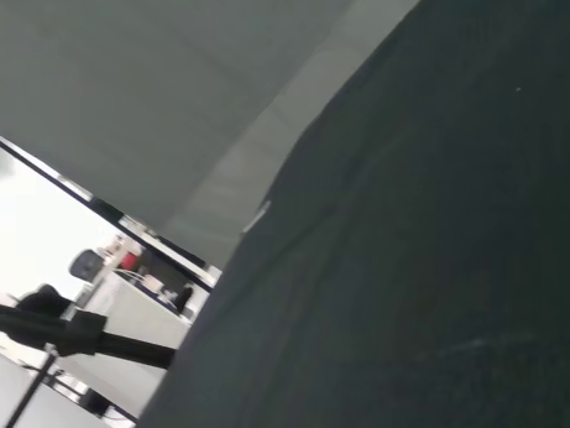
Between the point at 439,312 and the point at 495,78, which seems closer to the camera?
the point at 439,312

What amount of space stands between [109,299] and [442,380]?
2369 mm

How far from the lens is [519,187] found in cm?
25.4

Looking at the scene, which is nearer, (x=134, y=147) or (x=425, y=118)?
(x=425, y=118)

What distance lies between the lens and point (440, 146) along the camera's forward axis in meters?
0.358

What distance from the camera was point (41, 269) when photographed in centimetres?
589.2

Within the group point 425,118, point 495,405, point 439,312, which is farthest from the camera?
point 425,118

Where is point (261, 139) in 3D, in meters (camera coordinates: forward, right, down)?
(1.536, -0.048, -0.152)

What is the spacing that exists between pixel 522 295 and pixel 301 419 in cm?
11.1

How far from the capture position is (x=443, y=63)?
46.6cm

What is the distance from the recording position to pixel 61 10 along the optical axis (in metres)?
1.368

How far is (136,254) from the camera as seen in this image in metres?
4.281

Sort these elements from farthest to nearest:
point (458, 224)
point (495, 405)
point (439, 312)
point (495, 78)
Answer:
point (495, 78) > point (458, 224) > point (439, 312) > point (495, 405)

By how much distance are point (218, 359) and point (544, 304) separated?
30.0 centimetres

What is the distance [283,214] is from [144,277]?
371.3 cm

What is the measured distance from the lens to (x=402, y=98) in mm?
497

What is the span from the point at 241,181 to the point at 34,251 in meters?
4.736

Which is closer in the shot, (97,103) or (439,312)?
(439,312)

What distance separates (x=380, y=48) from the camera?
722 mm

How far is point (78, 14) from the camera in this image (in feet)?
4.496

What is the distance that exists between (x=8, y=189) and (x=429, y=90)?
6078mm

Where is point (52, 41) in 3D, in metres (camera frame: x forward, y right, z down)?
(1.414, -0.434, -0.323)

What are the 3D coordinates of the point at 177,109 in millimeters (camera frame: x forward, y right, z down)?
(1502, -214, -208)
